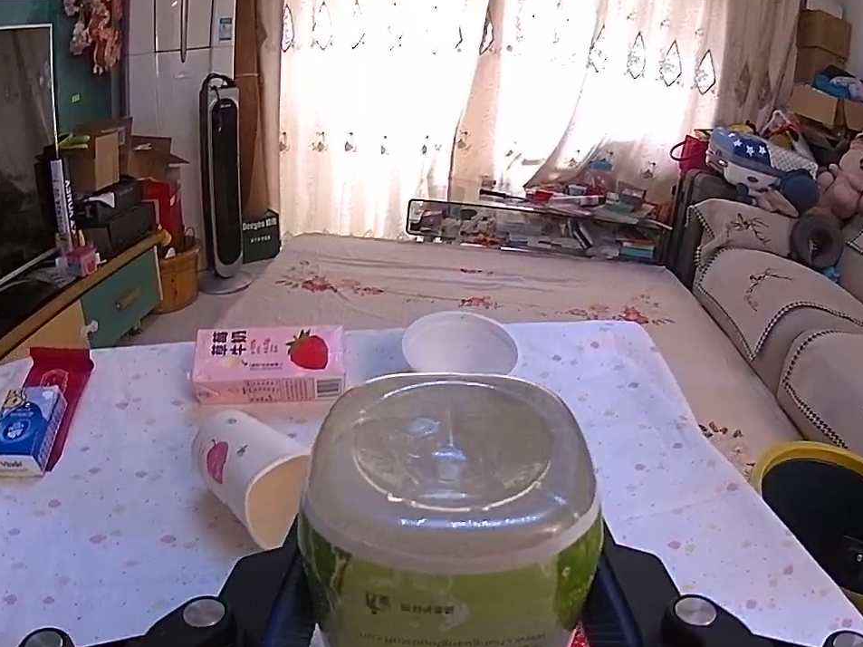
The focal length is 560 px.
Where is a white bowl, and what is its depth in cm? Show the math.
Pixel: (443, 343)
Endpoints: (402, 341), (515, 343)
Span in pixels = sqrt((515 - 402)**2 + (343 - 341)**2) = 113 px
Real span ~ 9.2 cm
Distance from the camera = focal length * real span / span in pixels = 560 * 9.2 / 113 = 45.6 cm
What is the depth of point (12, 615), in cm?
23.1
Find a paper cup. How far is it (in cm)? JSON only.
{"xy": [252, 467], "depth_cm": 29.5}
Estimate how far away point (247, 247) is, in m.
2.547
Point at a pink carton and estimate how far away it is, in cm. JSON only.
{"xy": [266, 364], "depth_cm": 41.5}
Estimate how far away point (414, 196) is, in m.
2.838
